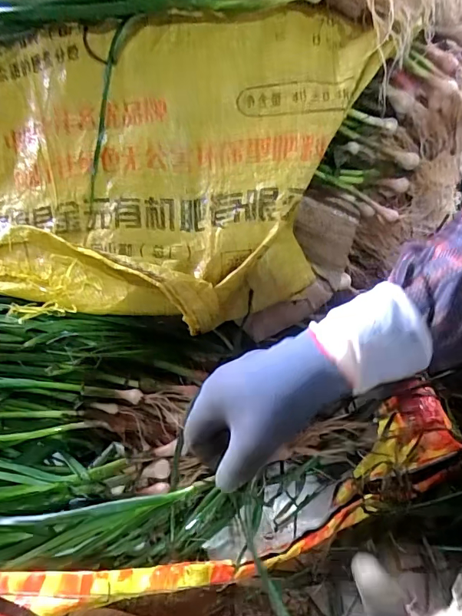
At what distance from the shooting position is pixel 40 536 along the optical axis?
0.363m

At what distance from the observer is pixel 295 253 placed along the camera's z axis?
44.3cm

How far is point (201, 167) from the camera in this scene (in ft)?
1.376

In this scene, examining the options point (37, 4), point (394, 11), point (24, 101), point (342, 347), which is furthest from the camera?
point (24, 101)

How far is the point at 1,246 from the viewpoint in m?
0.451

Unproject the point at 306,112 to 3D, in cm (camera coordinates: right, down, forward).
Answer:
(6.2, -16.2, 39.7)

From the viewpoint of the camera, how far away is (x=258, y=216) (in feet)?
1.315

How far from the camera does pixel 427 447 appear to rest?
40.7 centimetres

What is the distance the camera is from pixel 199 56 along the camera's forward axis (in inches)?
16.64

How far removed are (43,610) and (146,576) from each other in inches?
3.17

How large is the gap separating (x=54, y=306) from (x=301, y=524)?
0.320 meters

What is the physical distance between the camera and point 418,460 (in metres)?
0.402

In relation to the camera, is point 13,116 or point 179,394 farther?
point 13,116

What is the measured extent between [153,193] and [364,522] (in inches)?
14.42

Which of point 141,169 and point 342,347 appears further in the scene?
point 141,169

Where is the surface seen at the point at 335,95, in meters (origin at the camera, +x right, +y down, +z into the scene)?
(0.086, -0.175, 0.396)

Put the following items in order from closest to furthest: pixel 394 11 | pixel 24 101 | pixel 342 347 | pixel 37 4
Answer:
pixel 342 347, pixel 394 11, pixel 37 4, pixel 24 101

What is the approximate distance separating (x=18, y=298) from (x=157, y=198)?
6.57 inches

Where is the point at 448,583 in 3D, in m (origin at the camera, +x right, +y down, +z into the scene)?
(0.187, 0.238, 0.367)

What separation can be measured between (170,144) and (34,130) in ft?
0.492

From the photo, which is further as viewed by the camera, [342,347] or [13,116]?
[13,116]

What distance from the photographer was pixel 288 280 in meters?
0.436

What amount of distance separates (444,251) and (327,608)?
330 millimetres
